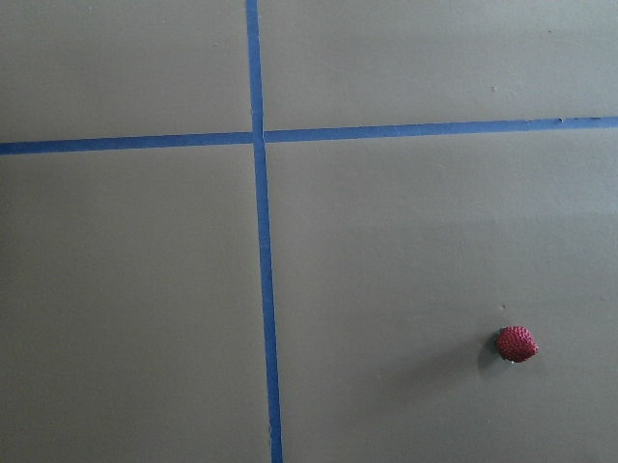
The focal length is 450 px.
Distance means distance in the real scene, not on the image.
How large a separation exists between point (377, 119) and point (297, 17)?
0.353ft

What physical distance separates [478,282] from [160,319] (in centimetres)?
27.3

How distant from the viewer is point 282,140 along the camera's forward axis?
378 mm

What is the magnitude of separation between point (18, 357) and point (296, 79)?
32.6cm

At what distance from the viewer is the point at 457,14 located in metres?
0.384

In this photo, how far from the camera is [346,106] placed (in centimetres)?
38.0

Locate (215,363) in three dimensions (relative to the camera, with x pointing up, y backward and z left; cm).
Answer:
(-10.9, -37.8, 7.9)

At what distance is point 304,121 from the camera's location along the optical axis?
0.379 meters

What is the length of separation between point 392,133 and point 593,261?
0.211 meters

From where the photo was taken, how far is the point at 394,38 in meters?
0.381

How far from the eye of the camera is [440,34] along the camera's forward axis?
1.258 ft

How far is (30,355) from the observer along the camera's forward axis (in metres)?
0.370

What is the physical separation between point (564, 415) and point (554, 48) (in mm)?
322

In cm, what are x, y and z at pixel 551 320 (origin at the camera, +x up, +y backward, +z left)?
(-7.6, -39.4, -21.3)

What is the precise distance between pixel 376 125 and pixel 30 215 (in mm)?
296

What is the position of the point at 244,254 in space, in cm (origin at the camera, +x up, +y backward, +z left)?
(-1.7, -37.8, 5.4)

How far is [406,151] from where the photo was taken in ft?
1.260

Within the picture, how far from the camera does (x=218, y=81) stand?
374 mm
